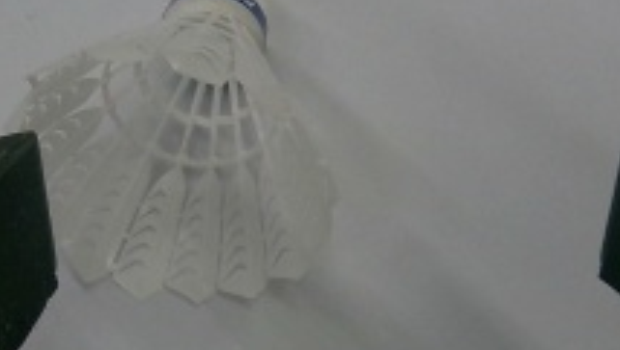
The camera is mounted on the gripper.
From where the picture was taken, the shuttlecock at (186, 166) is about 154 millimetres away.
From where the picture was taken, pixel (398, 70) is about 168 millimetres away.
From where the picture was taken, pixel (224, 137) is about 159 millimetres away.
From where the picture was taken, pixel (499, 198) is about 148 millimetres away.
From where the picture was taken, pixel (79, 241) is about 142 millimetres away.
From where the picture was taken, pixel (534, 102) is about 162 millimetres away.
